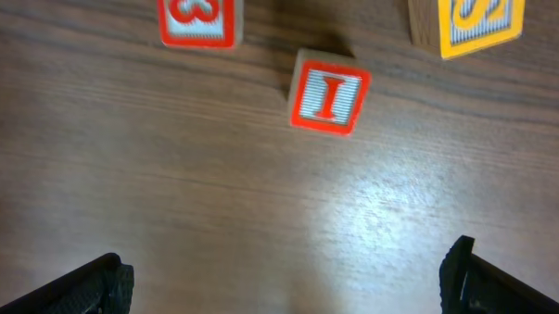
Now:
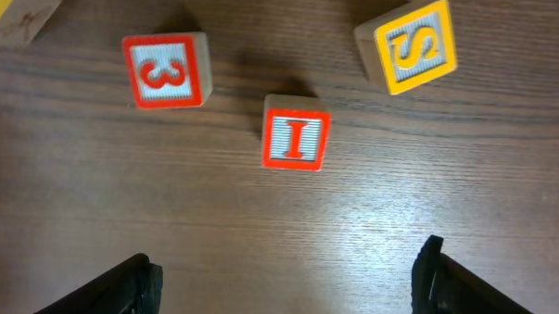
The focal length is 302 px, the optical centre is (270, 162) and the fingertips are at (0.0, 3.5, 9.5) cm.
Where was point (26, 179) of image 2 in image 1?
[35, 116]
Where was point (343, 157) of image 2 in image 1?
[371, 128]
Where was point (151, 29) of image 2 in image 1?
out of view
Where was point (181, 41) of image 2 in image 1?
out of view
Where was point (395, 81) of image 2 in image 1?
[449, 42]
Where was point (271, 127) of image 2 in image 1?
[306, 81]
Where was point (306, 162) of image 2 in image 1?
[337, 124]
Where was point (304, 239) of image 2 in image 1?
[318, 210]
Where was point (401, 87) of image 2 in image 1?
[454, 52]
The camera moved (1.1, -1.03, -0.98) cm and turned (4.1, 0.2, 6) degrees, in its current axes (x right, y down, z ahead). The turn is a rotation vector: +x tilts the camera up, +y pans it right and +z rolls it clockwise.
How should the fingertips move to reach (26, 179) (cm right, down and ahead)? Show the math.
Same point in image 1: (35, 116)
Lens distortion: small
With the camera's turn undone = (35, 116) rotated by (-4.1, -0.2, -6) degrees = (32, 162)
Disparity in y = 162 - 179 = -17 px
Pixels from centre = 162 - 162 = 0 px
Depth = (focal length × move down - pixels from centre × move ahead) / disparity = (302 × (-1.03) - 0 × (-0.98)) / (-17) = (-311.06 - 0) / (-17) = -311.06 / (-17) = 18.3 cm
Right of the camera ≈ -15.0 cm
Down from the camera ≈ 1.0 cm
Offset = (right, down, depth) - fingertips = (-15.0, 1.0, 18.3) - (0.0, 3.5, 9.5) = (-15.0, -2.5, 8.8) cm
Between the fingers? no
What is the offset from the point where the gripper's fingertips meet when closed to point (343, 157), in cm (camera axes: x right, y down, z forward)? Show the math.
Same point in image 1: (371, 128)
Lens distortion: small
With the camera's turn undone = (371, 128) rotated by (-4.1, -0.2, -6) degrees = (366, 140)
Disparity in x = 366 - 343 = 23 px
Pixels from centre = 366 - 270 = 96 px
Depth = (focal length × move right - pixels from centre × move ahead) / disparity = (302 × 1.1 - 96 × (-0.98)) / 23 = (332.2 - (-94.08)) / 23 = 426.28 / 23 = 18.5 cm
Right of the camera = (x - centre x) × depth / focal length = (343 - 270) × 18.5 / 302 = 4.5 cm
Down from the camera = (y - centre y) × depth / focal length = (157 - 162) × 18.5 / 302 = -0.3 cm
Offset = (right, down, depth) - fingertips = (4.5, -0.3, 18.5) - (0.0, 3.5, 9.5) = (4.5, -3.8, 9.0) cm
Between the fingers? no
